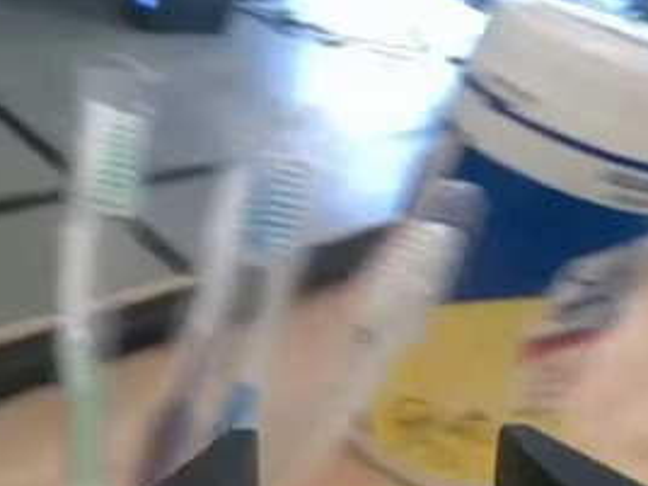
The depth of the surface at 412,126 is 369 cm.
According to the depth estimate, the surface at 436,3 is 519 cm from the camera.
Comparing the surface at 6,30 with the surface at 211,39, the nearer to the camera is the surface at 6,30.
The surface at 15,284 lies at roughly 189 cm from the camera.
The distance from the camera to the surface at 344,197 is 284 cm.
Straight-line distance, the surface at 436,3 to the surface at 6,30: 284 cm.
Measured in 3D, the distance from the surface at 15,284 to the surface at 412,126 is 222 cm.
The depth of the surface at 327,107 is 358 cm.
